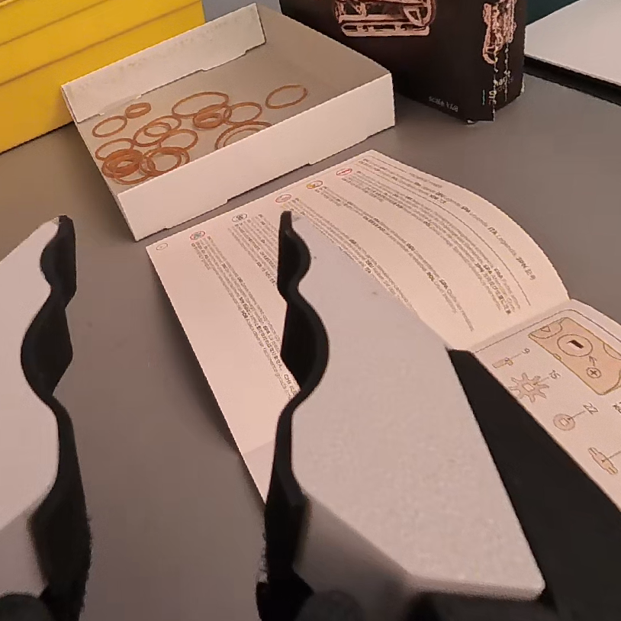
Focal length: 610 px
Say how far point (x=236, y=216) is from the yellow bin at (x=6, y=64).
226 mm
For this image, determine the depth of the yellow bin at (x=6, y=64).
397 mm
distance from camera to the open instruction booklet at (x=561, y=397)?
233 mm
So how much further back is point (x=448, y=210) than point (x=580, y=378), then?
46 mm
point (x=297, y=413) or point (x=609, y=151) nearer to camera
point (x=297, y=413)
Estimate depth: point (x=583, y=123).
347 mm
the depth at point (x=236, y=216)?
334 mm
